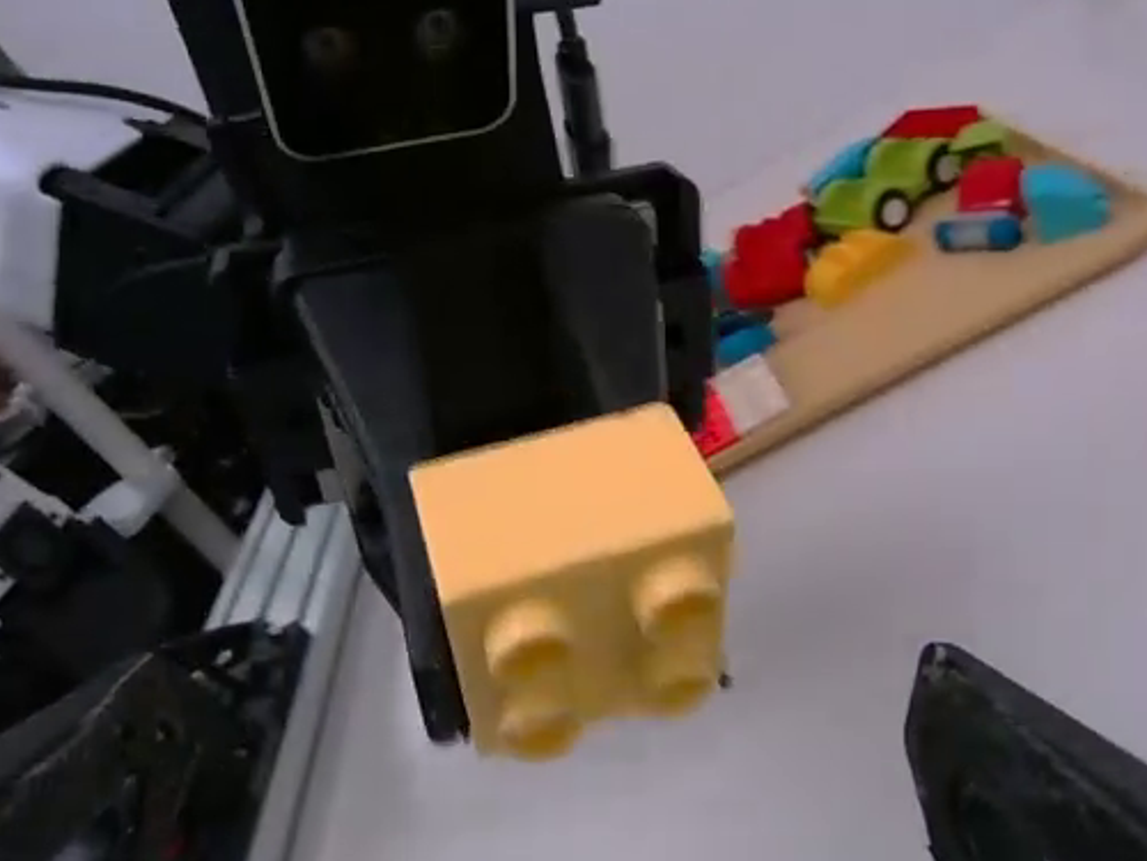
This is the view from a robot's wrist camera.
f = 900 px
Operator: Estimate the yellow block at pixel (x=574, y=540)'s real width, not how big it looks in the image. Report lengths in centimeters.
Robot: 3.1
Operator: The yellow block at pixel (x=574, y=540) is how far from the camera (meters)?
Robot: 0.093
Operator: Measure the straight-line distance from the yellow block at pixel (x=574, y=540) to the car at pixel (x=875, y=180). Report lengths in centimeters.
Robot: 56.5
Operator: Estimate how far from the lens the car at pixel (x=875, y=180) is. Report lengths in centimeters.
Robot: 59.4
